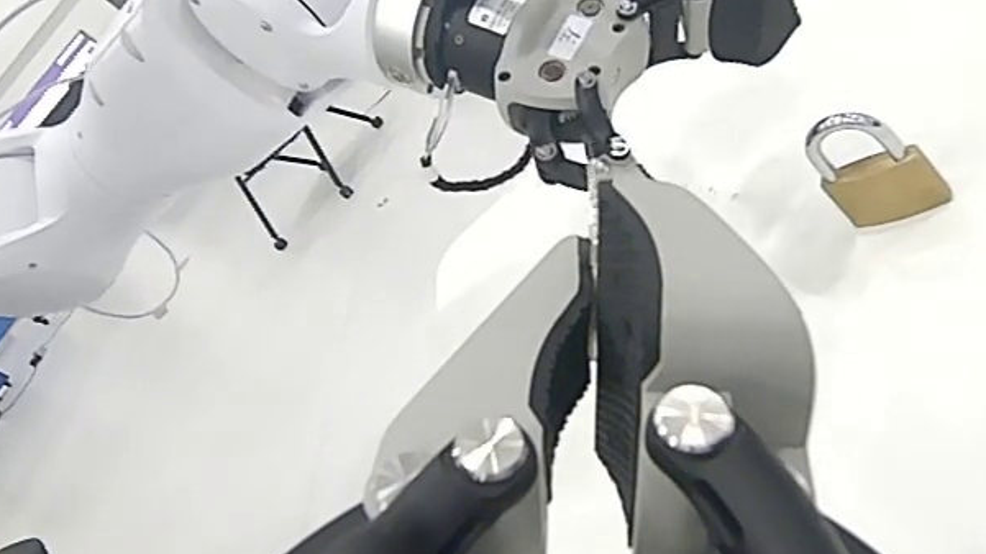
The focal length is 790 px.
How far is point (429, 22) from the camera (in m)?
0.353
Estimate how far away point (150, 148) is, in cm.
42.6
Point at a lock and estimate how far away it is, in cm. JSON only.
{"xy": [878, 177], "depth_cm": 33.0}
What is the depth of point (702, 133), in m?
0.500
